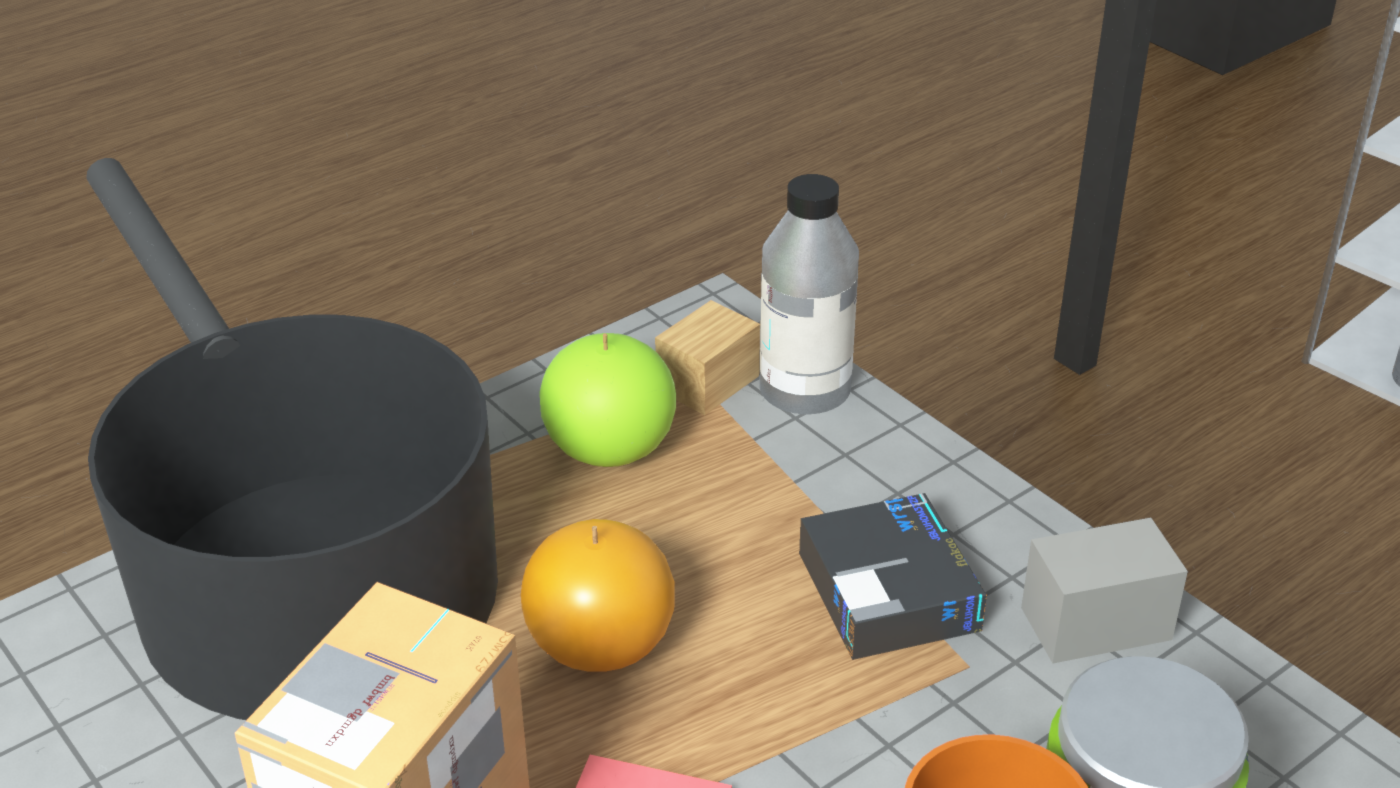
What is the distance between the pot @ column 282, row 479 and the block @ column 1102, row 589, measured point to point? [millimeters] 472 mm
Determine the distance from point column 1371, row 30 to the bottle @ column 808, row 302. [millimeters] 2508 mm
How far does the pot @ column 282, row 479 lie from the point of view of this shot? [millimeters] 1052 mm
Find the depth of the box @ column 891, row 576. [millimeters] 953 mm
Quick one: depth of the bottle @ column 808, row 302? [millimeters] 1058 mm
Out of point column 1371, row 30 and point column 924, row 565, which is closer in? Point column 924, row 565
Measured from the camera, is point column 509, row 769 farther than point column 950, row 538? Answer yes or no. No
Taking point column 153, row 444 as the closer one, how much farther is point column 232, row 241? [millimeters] 1704 mm
